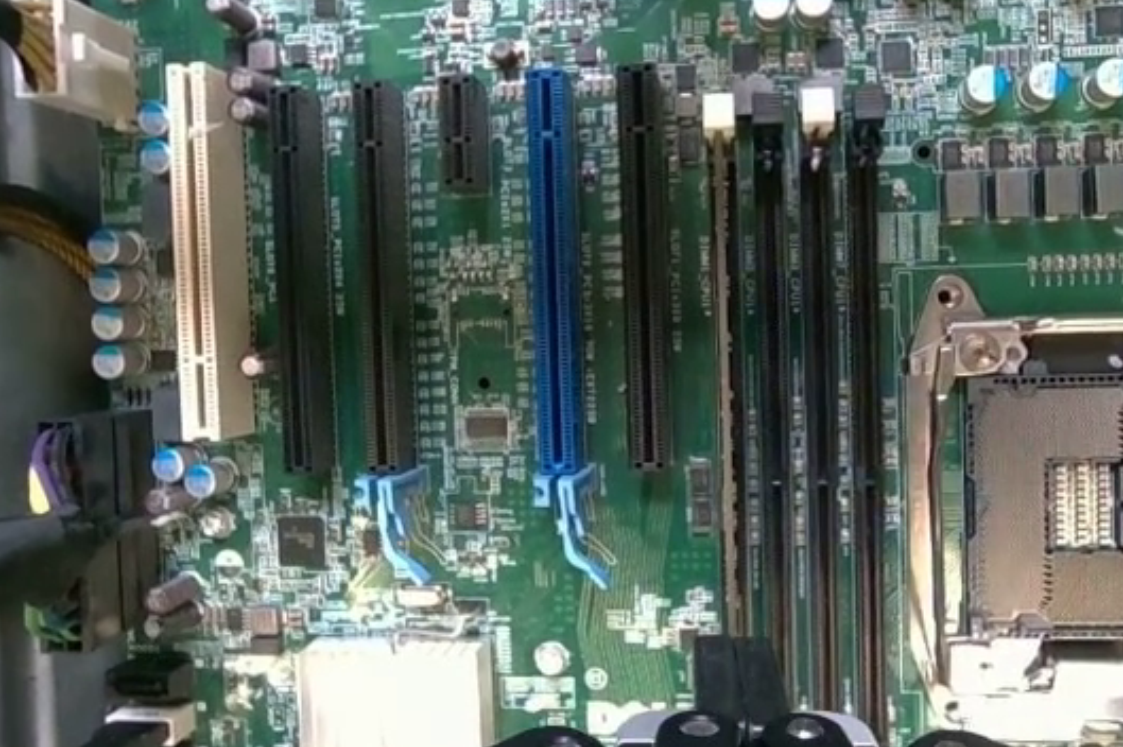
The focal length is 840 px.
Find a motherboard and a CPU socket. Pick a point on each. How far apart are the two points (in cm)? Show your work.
Motherboard: at (497, 359), depth ≈ 19.9 cm
CPU socket: at (1085, 491), depth ≈ 18.5 cm
Gap in the image plane ≈ 13.7 cm
Depth gap = 19.9 - 18.5 = 1.4 cm
Distance = sqrt(gap in the image plane^2 + depth gap^2) = sqrt(13.7^2 + 1.4^2) = 13.8 cm
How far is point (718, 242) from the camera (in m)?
0.18
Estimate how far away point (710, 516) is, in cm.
19.4
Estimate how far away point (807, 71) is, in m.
0.19
